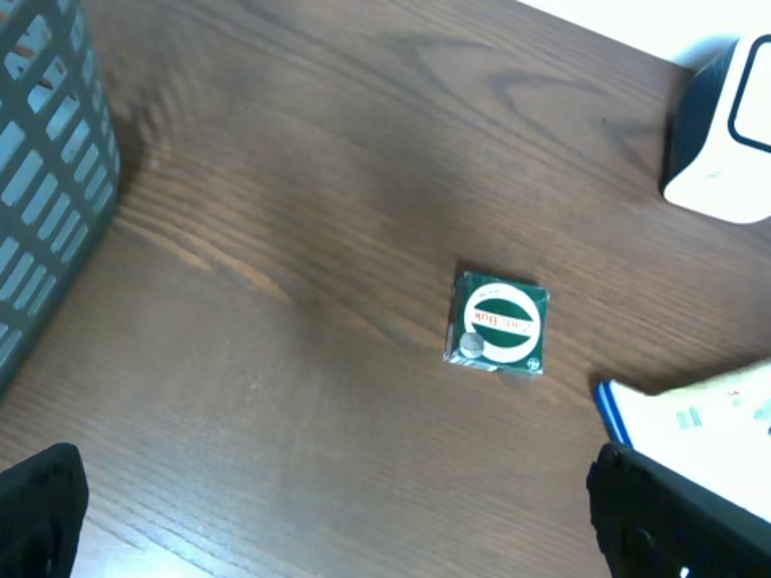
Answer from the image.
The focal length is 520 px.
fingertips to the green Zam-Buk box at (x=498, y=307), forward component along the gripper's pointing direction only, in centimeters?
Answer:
Roughly 25.3 centimeters.
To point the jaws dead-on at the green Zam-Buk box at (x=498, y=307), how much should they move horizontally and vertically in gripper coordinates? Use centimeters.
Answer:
11.6 centimeters right, then 10.0 centimeters down.
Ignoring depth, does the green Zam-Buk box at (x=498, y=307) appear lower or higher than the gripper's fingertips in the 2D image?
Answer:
Higher.
